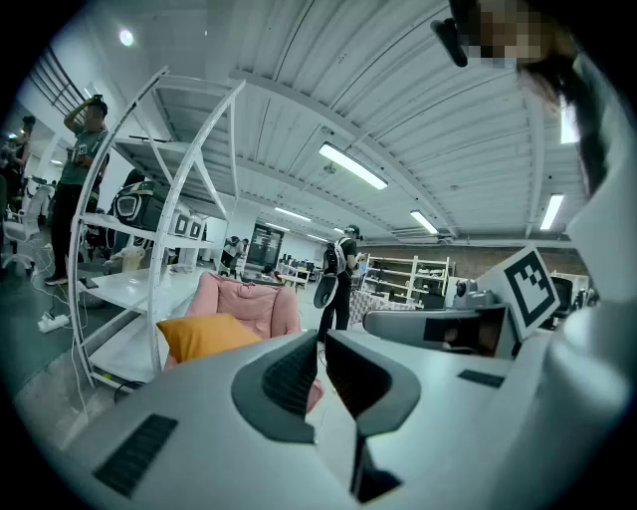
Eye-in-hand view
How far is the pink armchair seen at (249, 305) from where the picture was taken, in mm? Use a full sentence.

In this image, the depth of the pink armchair seen at (249, 305) is roughly 856mm.

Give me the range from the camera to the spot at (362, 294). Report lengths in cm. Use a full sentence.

From where the picture was taken, the spot at (362, 294) is about 231.8cm away.

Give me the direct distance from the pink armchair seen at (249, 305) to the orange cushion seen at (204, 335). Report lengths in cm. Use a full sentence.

A straight line from the pink armchair seen at (249, 305) to the orange cushion seen at (204, 335) would be 40.6cm long.

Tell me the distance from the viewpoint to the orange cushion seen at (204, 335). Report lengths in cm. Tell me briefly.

The depth of the orange cushion seen at (204, 335) is 45.0cm.

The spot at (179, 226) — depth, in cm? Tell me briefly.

The spot at (179, 226) is at a depth of 87.6cm.

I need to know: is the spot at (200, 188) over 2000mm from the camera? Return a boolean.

false

